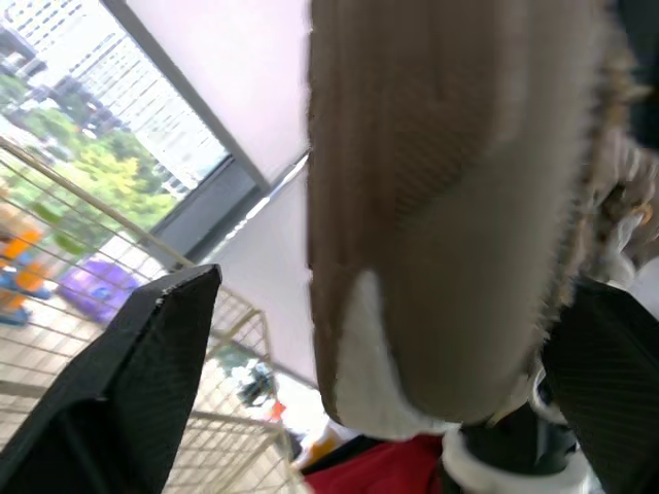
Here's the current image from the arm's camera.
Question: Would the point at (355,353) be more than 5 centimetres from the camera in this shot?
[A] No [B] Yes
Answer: [B]

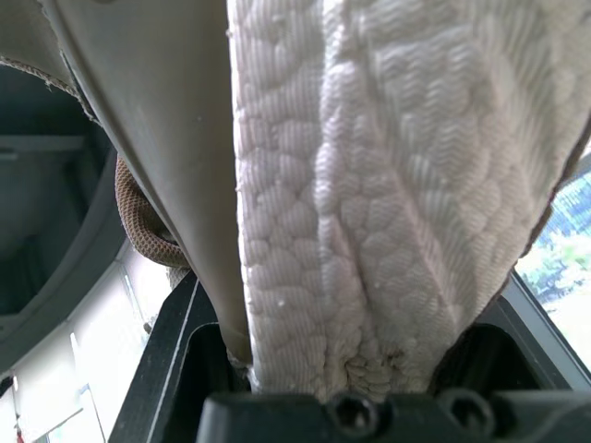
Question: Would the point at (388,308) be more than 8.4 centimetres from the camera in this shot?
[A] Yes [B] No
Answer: [B]

